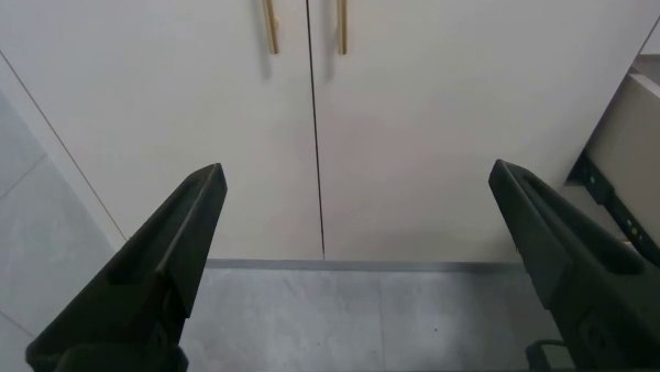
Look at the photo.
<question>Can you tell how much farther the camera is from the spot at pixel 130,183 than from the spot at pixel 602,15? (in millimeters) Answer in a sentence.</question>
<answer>That's about 209 mm.</answer>
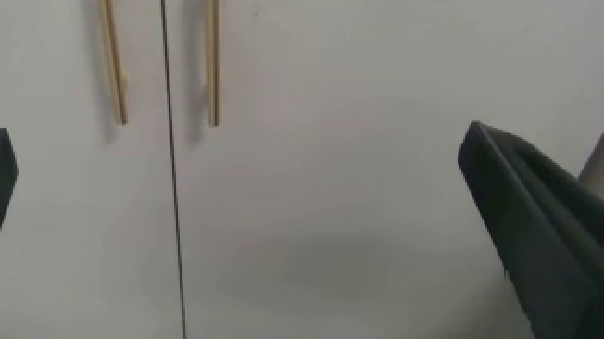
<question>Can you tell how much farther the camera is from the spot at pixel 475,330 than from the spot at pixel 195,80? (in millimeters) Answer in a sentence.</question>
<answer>That's about 342 mm.</answer>
